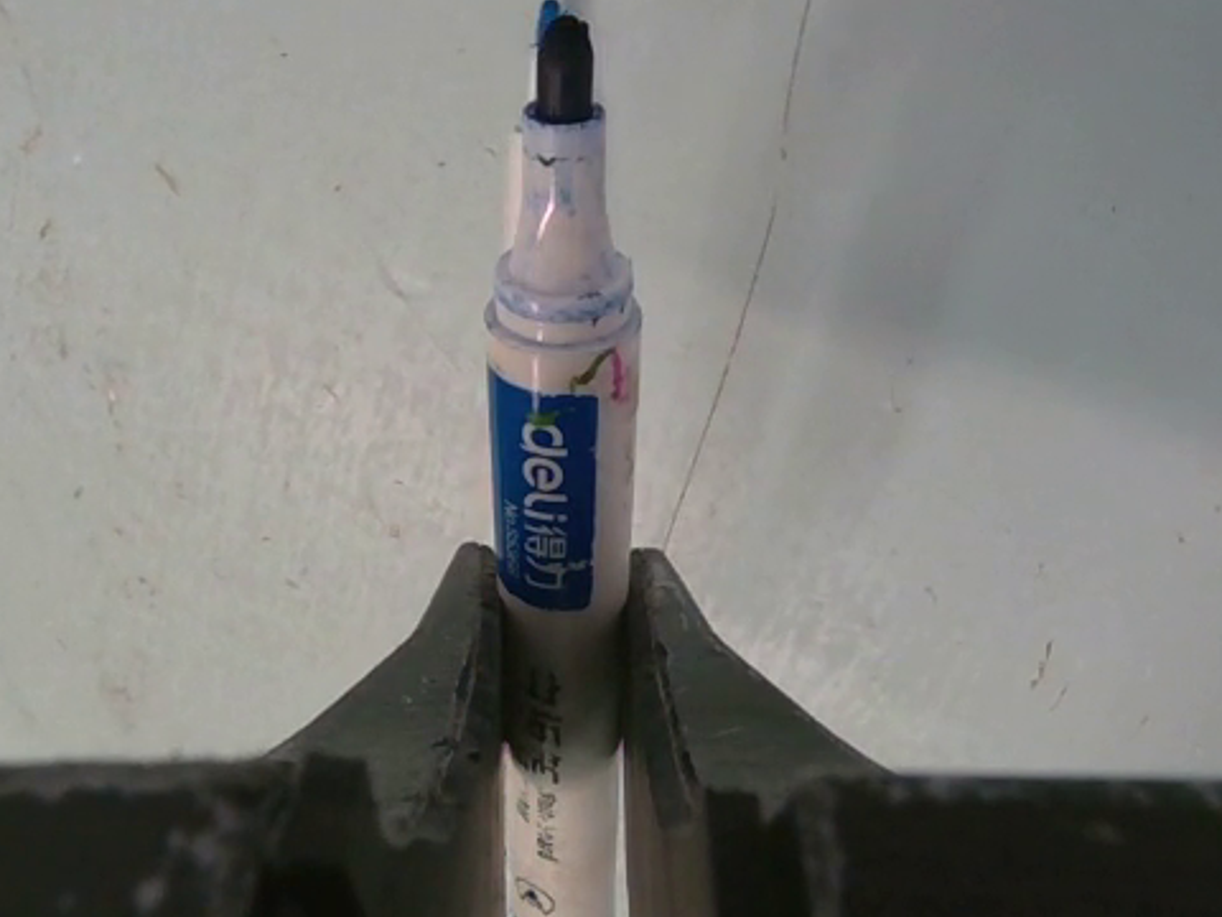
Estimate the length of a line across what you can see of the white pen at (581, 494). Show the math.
True size ≈ 1.3 cm
Opposite edges: (497, 494), (630, 494)
Size in pixels = 630 - 497 = 133 px
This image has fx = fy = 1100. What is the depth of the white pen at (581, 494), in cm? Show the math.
Distance from the camera = focal length × true size / size in pixels = 1100 × 1.3 / 133 = 10.8 cm
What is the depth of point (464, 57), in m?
0.187
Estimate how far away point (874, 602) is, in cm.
19.1
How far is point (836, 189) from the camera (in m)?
0.171
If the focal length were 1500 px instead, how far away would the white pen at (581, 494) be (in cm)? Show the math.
Distance from the camera = focal length × true size / size in pixels = 1500 × 1.3 / 133 = 14.7 cm
